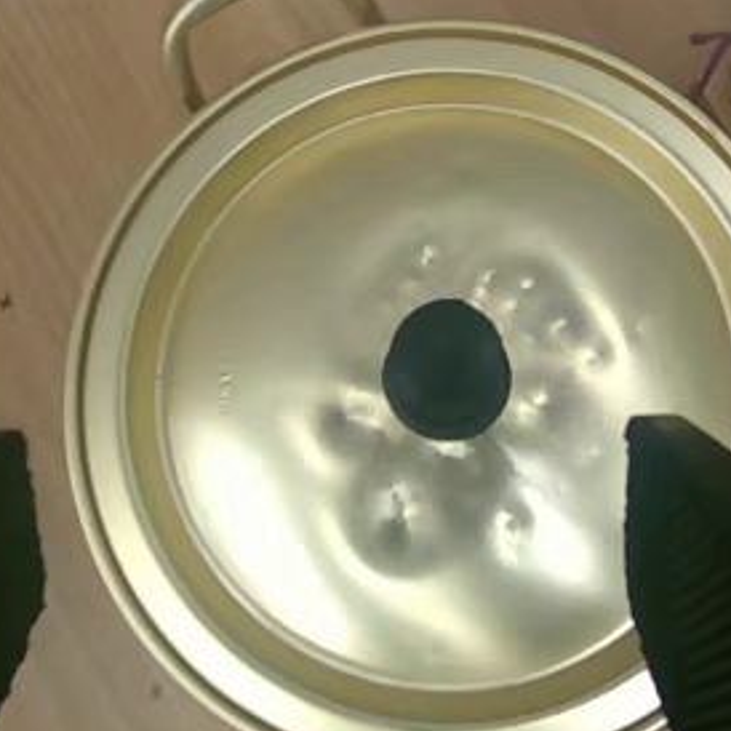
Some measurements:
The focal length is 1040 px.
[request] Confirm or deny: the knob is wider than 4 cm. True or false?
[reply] False.
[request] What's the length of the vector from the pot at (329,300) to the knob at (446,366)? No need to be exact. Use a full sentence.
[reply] distance from the pot to the knob is roughly 4 cm
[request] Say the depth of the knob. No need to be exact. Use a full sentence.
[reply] The knob is at a depth of 21 cm.
